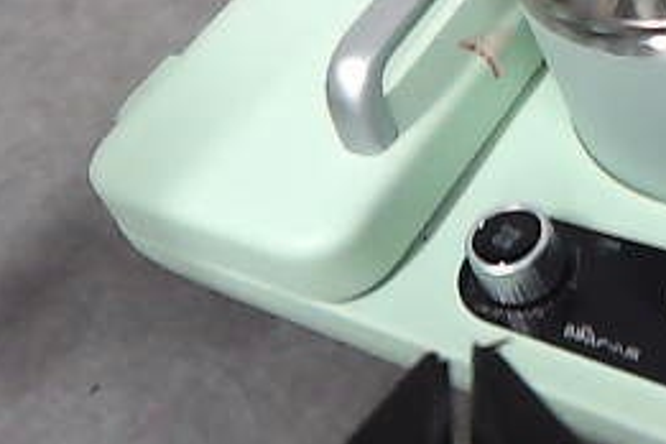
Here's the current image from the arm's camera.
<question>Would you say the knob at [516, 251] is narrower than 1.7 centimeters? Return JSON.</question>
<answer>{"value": false}</answer>
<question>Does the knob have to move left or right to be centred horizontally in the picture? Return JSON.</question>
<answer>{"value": "left"}</answer>
